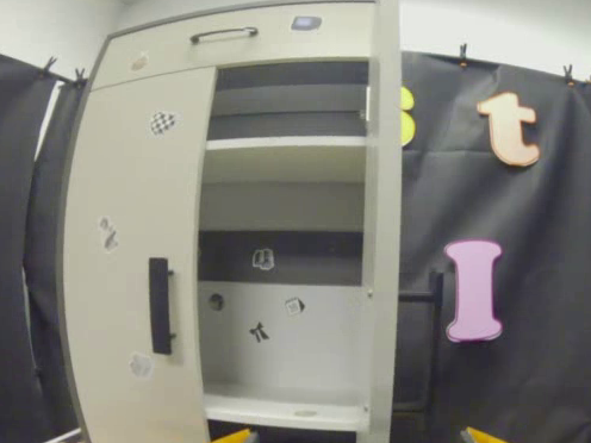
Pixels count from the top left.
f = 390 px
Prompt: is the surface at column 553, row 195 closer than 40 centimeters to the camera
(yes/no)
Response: no

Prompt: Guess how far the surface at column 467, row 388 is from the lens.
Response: about 94.7 centimeters

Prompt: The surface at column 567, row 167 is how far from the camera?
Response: about 98.2 centimeters

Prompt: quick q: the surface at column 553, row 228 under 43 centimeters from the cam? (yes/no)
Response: no

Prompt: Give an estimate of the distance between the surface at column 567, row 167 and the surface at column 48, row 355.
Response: about 183.8 centimeters

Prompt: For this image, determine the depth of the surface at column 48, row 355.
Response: about 102.2 centimeters

